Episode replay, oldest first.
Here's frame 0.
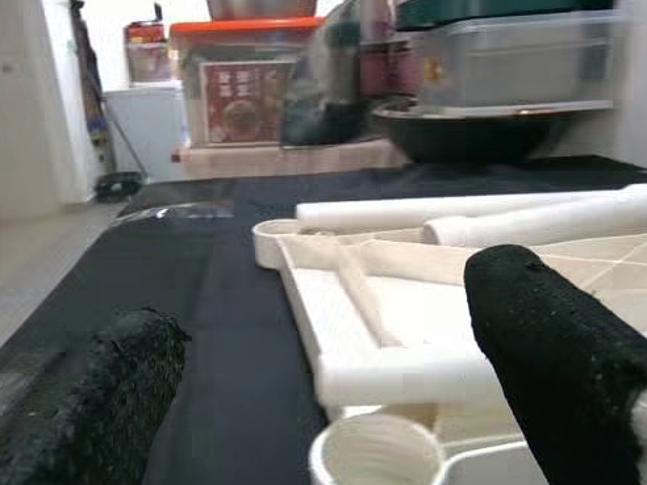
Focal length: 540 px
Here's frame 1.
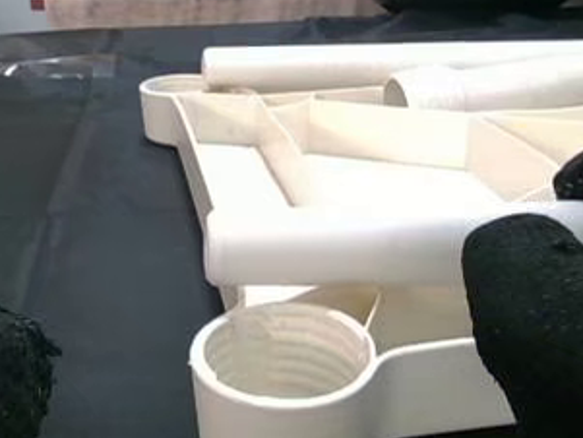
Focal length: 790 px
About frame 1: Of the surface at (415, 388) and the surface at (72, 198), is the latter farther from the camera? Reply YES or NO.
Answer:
YES
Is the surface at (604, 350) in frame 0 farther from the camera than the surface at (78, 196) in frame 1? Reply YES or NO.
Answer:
NO
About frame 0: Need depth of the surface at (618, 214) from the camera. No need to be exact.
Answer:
approx. 486 millimeters
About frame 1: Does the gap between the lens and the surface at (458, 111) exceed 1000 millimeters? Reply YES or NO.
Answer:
NO
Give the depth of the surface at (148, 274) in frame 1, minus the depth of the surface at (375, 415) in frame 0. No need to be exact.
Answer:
119 millimeters
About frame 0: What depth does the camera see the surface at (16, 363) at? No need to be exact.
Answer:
approx. 359 millimeters
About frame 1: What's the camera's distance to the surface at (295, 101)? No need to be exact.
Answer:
approx. 508 millimeters
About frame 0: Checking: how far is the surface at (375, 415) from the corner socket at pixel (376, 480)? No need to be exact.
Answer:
approx. 27 millimeters
